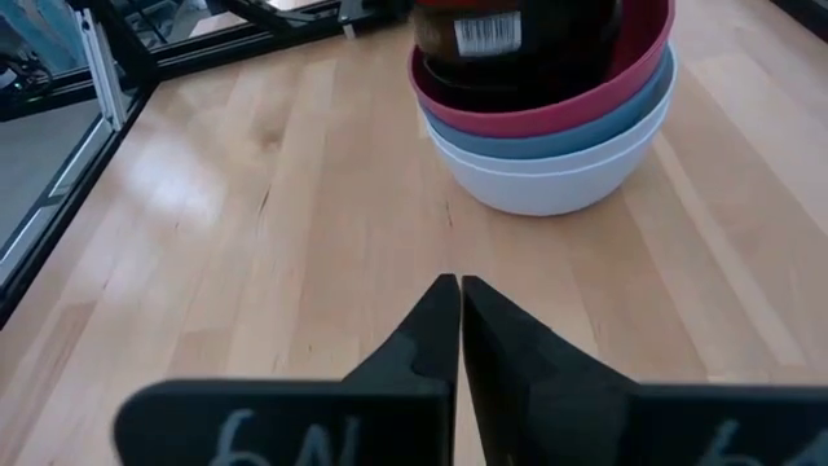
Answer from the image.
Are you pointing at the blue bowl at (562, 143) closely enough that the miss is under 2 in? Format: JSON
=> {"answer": false}
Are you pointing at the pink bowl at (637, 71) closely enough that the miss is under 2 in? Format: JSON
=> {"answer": false}
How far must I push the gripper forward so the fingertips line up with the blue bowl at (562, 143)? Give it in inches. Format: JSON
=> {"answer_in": 5.3}
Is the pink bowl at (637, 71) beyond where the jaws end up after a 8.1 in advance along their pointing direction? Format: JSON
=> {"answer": false}
